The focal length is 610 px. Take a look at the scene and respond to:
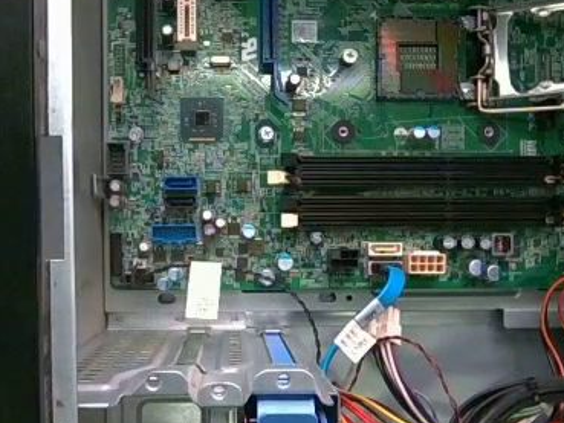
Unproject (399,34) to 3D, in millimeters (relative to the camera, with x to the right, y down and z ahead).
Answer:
(59, -89, 317)

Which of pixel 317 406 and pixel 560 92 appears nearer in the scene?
pixel 317 406

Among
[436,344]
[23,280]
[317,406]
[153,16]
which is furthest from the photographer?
[436,344]

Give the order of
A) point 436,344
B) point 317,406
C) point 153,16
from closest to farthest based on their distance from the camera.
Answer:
point 317,406 < point 153,16 < point 436,344

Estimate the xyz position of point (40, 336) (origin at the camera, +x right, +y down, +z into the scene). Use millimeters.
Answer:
(-61, 32, 147)

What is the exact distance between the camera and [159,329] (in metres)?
0.300

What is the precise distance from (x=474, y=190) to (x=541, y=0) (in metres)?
0.096

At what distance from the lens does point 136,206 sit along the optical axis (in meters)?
0.303

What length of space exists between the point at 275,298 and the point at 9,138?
18.8cm

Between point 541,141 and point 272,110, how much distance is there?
13.9cm

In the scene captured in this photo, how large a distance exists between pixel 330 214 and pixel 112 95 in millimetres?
124

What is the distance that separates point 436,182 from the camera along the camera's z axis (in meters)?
0.312

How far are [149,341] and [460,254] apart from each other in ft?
0.535

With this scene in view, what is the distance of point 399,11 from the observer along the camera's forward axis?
31.9 cm

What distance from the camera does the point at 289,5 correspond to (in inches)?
12.39

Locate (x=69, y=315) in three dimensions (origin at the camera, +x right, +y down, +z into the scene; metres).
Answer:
(-0.056, 0.027, 0.153)

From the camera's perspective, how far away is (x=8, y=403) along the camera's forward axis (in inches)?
5.68

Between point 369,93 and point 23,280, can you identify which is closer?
point 23,280

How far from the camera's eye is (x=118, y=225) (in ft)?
0.988

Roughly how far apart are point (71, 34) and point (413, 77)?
201 mm

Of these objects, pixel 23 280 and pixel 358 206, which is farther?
pixel 358 206

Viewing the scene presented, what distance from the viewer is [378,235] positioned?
1.022 ft

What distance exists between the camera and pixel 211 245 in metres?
0.304
